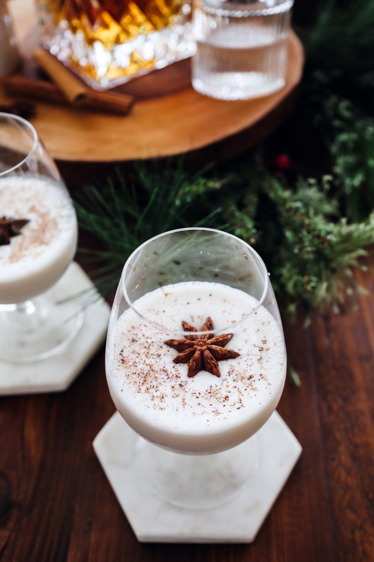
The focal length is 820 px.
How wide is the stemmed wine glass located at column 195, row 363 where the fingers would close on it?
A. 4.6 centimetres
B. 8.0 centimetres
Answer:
B
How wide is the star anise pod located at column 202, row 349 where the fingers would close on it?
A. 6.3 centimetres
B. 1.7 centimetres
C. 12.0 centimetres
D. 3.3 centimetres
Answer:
D
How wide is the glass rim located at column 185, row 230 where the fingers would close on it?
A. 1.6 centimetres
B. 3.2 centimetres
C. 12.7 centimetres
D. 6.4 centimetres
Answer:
D
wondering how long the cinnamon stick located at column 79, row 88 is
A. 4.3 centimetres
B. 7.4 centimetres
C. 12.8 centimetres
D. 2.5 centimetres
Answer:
B
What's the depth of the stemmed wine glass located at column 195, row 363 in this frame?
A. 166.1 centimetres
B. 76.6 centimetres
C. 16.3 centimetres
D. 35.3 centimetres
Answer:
D
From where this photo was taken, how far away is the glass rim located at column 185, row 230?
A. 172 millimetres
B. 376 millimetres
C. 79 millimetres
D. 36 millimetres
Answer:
B
